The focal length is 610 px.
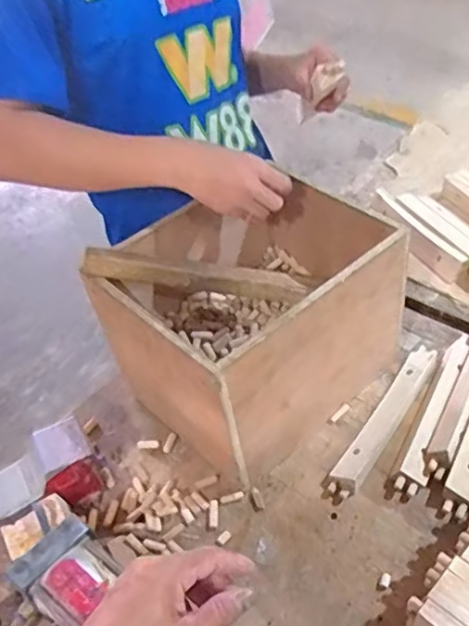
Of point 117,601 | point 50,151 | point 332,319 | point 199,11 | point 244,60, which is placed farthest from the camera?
point 244,60

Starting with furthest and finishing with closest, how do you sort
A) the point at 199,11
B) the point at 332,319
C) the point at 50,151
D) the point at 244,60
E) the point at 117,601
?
the point at 244,60
the point at 199,11
the point at 50,151
the point at 332,319
the point at 117,601

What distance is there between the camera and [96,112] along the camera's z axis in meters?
0.856

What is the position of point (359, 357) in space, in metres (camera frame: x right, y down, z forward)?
(0.170, 0.061, 0.823)

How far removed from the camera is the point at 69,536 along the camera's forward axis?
0.664 meters

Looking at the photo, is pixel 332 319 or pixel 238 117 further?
pixel 238 117

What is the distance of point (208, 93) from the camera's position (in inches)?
36.39

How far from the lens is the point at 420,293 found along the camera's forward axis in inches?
38.05

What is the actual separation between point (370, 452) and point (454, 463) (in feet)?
0.357

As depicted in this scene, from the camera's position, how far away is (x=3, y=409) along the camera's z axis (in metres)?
2.092

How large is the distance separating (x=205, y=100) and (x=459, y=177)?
0.499 metres

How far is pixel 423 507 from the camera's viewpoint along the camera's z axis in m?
0.725

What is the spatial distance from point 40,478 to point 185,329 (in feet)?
0.890

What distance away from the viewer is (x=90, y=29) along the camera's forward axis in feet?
2.682

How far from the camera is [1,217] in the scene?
2.805 m

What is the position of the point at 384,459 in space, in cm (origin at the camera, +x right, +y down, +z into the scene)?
(19.9, 19.4, 78.4)

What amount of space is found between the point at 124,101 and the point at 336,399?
1.582 ft

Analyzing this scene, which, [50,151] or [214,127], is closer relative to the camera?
[50,151]

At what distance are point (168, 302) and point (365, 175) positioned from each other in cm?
60.0

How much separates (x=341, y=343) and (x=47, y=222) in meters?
2.198

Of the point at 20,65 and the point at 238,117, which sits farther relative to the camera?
the point at 238,117

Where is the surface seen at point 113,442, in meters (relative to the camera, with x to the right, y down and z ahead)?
(-0.172, 0.188, 0.887)

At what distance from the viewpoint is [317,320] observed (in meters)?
0.702
